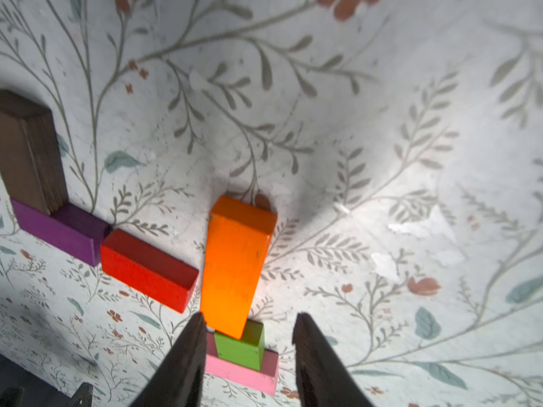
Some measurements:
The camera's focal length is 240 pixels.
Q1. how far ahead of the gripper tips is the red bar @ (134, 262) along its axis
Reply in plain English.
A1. Along the tool axis, the red bar @ (134, 262) sits beyond the tool tip by 4.8 centimeters.

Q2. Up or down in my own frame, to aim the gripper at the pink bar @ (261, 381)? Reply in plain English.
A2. To aim directly at the pink bar @ (261, 381), the end effector must shift, in its own frame, down.

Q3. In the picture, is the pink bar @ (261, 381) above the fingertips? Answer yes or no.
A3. No.

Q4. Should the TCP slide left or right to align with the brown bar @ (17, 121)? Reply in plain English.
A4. To grasp the brown bar @ (17, 121), the jaws have to slide left.

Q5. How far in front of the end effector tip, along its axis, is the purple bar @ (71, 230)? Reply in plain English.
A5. Depth-wise, along the approach, the purple bar @ (71, 230) lies in front of the fingers by 5.7 centimeters.

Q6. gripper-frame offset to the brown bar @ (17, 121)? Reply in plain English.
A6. In the end effector's own frame, reaching the brown bar @ (17, 121) takes a move of 11.2 centimeters to the left, 6.4 centimeters up and 5.0 centimeters forward.

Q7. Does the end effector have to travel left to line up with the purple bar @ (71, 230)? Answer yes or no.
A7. yes

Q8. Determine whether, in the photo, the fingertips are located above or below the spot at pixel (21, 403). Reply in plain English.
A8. In the photo, the fingertips are above the spot at pixel (21, 403).

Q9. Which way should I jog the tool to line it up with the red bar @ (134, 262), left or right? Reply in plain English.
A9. Measured against the claw, the red bar @ (134, 262) lies left.

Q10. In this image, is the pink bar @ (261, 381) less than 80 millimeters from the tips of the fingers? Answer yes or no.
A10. no

